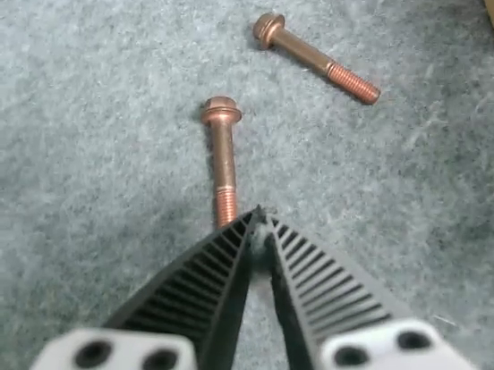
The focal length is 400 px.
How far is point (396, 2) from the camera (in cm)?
23.1
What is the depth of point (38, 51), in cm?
24.0
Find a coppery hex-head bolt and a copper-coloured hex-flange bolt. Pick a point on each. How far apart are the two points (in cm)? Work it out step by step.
Coppery hex-head bolt: at (269, 30), depth ≈ 21.5 cm
Copper-coloured hex-flange bolt: at (221, 114), depth ≈ 20.1 cm
Gap across the image ≈ 5.2 cm
Depth gap = 21.5 - 20.1 = 1.4 cm
Straight-line distance = √(gap across the image² + depth gap²) = √(5.2² + 1.4²) = 5.4 cm
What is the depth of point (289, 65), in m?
0.221
